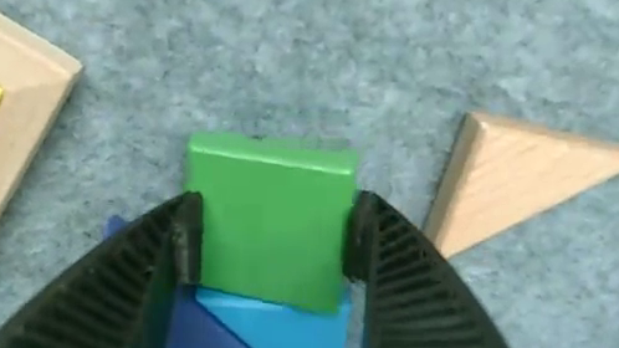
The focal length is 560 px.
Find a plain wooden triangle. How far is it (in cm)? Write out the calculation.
Location: (513, 169)
Endpoints: (485, 114), (534, 214)
Span in pixels = sqrt((534 - 485)**2 + (214 - 114)**2) = 111 px
Physical span ~ 2.4 cm
Distance = focal length * physical span / span in pixels = 560 * 2.4 / 111 = 12.1 cm
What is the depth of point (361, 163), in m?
0.121
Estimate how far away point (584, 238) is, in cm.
12.6
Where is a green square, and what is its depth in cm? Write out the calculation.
Location: (276, 194)
Endpoints: (253, 296), (276, 139)
Span in pixels = sqrt((276 - 253)**2 + (296 - 139)**2) = 159 px
Physical span ~ 3.4 cm
Distance = focal length * physical span / span in pixels = 560 * 3.4 / 159 = 12.0 cm
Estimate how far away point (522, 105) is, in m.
0.116
